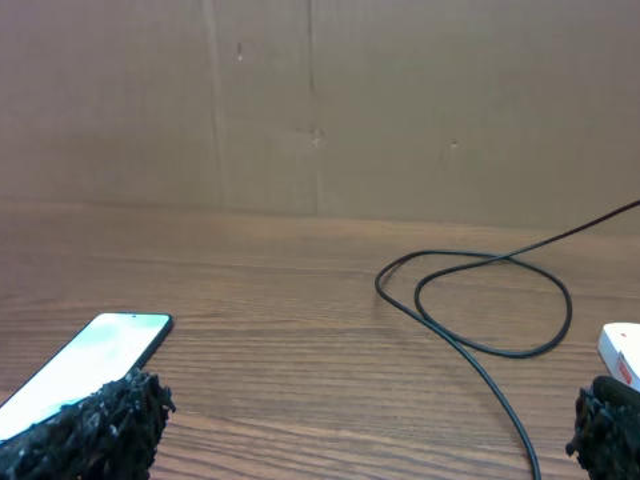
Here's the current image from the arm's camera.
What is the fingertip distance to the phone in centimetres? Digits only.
36.4

